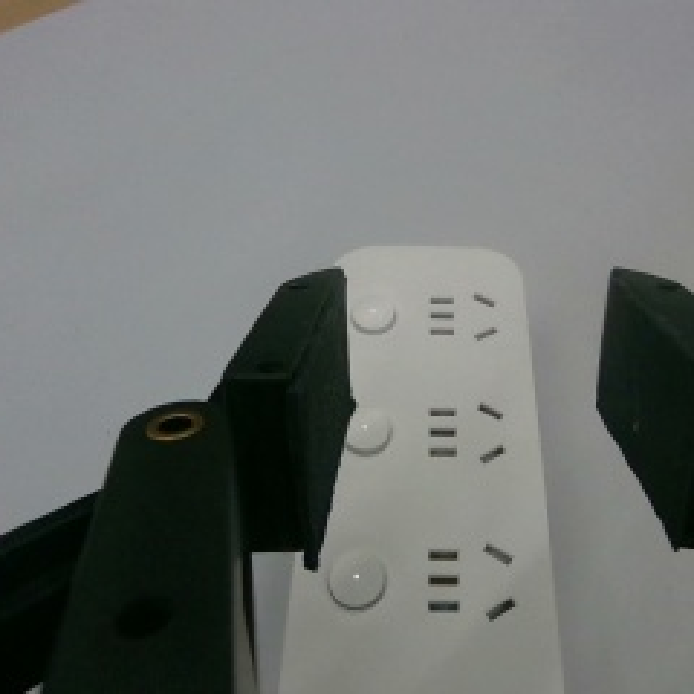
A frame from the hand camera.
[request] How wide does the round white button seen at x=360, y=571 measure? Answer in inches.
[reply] 0.6
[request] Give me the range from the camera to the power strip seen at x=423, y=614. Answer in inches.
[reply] 6.1
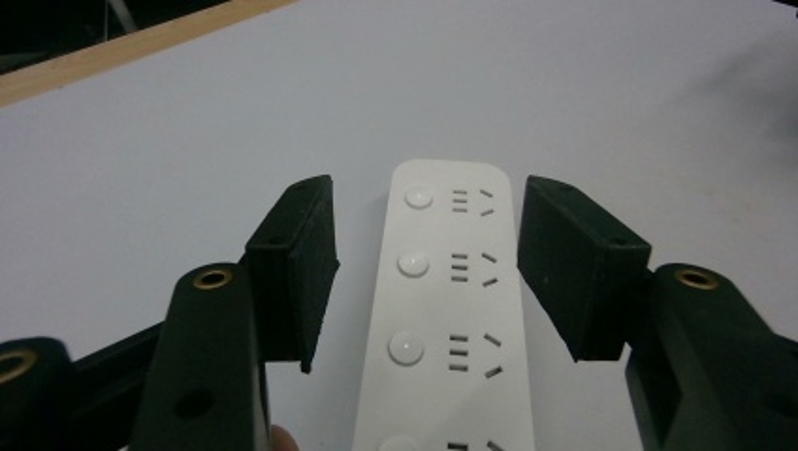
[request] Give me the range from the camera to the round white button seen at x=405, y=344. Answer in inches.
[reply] 6.8
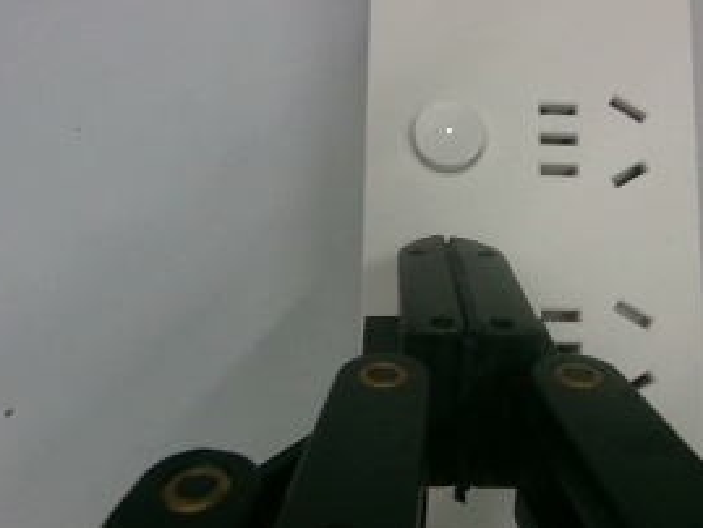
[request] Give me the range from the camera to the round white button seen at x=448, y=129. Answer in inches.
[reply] 4.5
